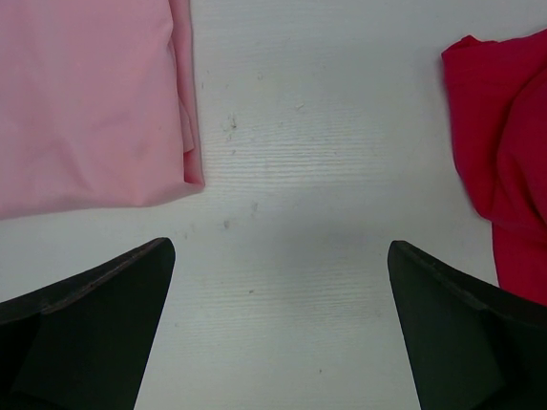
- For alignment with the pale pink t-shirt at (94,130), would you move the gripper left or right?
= left
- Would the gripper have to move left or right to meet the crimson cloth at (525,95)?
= right
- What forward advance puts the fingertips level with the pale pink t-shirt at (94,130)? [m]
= 0.158
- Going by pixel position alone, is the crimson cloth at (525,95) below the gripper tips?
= no
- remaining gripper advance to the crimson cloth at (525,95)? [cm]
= 15.0
